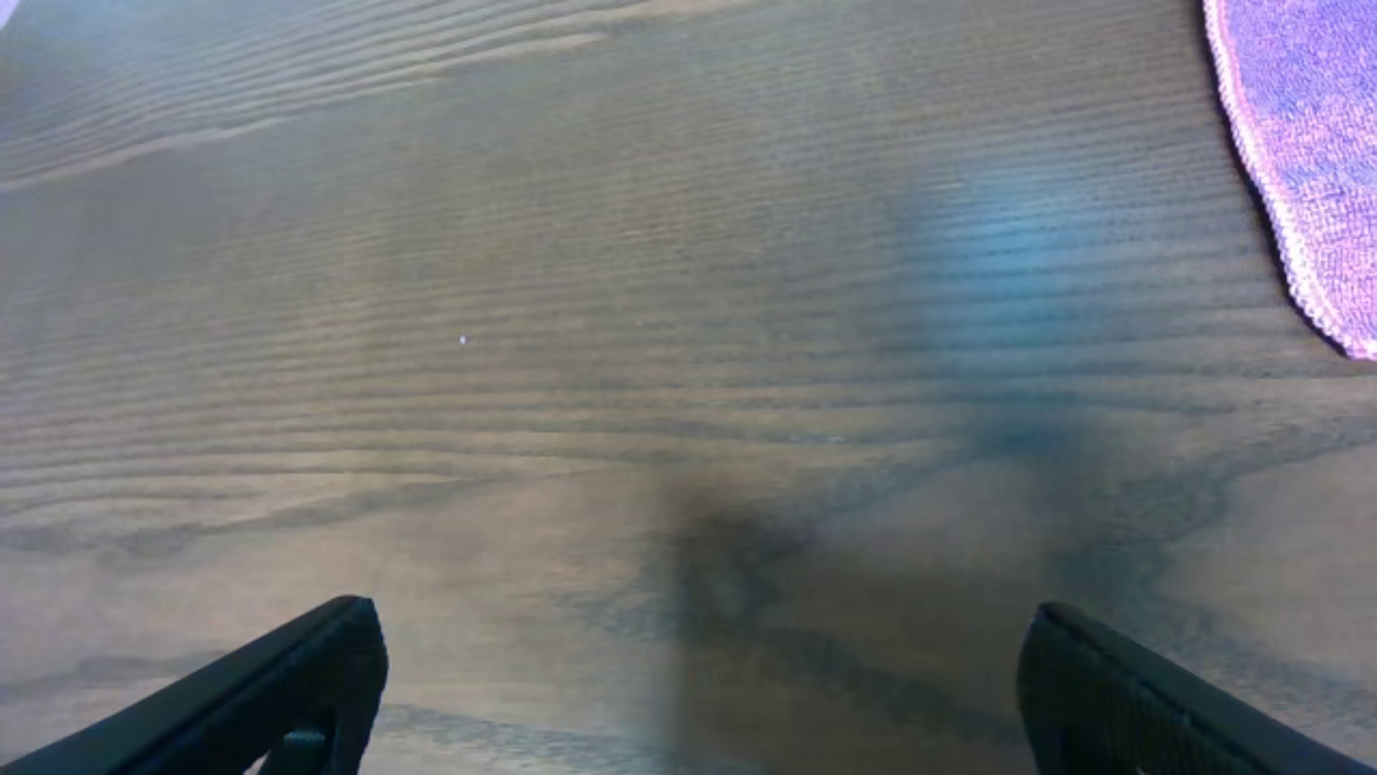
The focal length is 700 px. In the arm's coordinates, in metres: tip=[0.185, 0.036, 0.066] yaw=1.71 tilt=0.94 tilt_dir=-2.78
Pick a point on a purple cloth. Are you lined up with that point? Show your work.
Purple cloth: pixel (1294, 46)
Spot straight below the gripper: (779, 672)
Error right in the picture: about 0.146 m
Error up in the picture: about 0.154 m
Picture right, in the arm's axes = (cos(yaw), sin(yaw)) = (cos(1.71), sin(1.71)) = (-0.139, 0.990)
Picture up, in the arm's axes = (-sin(yaw), cos(yaw)) = (-0.990, -0.139)
Move = error right * picture right + error up * picture up = 0.146 * (-0.139, 0.990) + 0.154 * (-0.990, -0.139) = (-0.173, 0.123) m
Target = tip + move = (0.185, 0.036) + (-0.173, 0.123) = (0.012, 0.159) m
Length of the move = sqrt((-0.173)^2 + 0.123^2) = 0.212 m
Lined up (within 0.02 m)? 0.212 >= 0.02, so no
